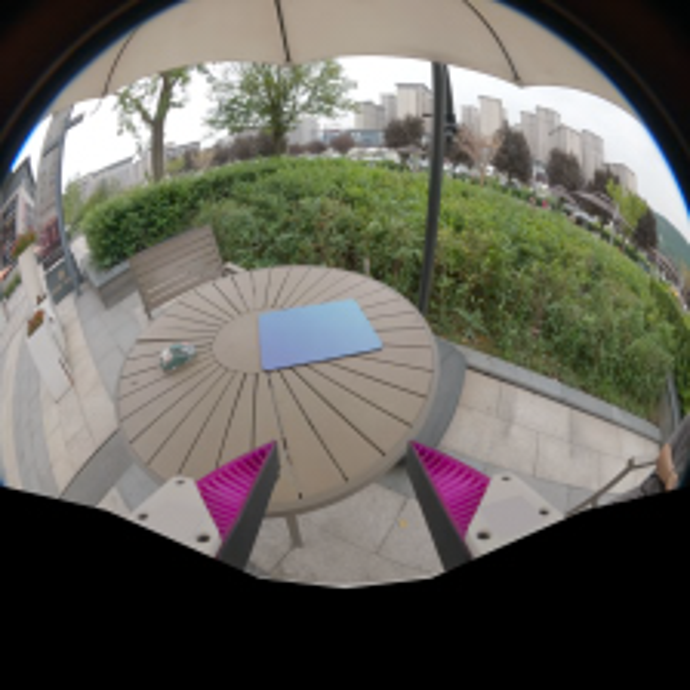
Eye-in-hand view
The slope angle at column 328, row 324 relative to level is 1 deg.
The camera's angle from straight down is 50 deg.
